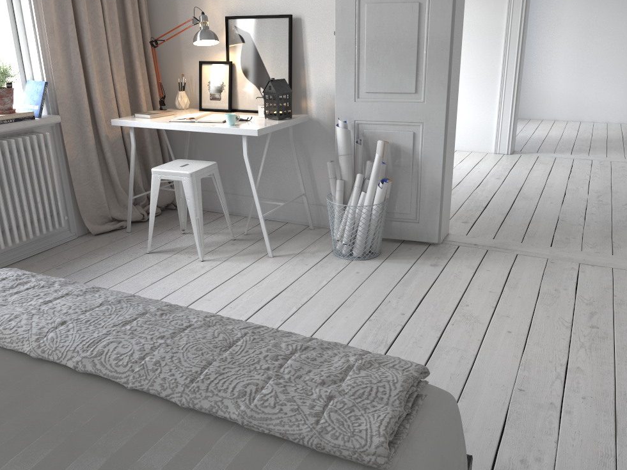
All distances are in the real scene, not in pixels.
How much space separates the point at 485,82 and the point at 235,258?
392 cm

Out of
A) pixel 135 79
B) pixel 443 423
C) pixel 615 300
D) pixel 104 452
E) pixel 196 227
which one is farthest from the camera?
pixel 135 79

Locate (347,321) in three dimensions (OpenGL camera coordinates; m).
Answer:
(0.16, -0.41, -2.67)

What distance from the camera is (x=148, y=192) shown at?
3954 millimetres

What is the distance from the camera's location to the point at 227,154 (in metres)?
4.13

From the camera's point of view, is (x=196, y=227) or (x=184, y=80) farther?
(x=184, y=80)

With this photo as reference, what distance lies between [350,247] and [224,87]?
1.41 m

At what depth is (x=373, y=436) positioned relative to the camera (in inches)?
40.5

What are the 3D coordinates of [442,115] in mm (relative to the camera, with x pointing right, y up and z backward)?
(752, 698, -3305)

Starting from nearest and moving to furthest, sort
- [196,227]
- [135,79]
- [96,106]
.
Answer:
[196,227]
[96,106]
[135,79]

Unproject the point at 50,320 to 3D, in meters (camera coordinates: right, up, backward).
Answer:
(-0.67, -0.22, -1.44)

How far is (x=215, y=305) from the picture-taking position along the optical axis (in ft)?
9.34

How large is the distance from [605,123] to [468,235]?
18.2 feet

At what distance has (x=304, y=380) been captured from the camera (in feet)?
3.92

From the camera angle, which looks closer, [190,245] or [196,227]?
[196,227]

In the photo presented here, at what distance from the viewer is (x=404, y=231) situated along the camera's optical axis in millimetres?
3606

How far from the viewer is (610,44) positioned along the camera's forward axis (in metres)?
7.81

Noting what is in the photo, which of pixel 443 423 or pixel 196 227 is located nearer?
pixel 443 423

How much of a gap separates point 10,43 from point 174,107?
3.68ft

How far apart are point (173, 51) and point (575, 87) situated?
250 inches

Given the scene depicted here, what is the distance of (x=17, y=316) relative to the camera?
4.80 feet

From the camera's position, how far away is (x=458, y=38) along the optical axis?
3.30 meters

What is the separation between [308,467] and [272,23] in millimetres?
3135
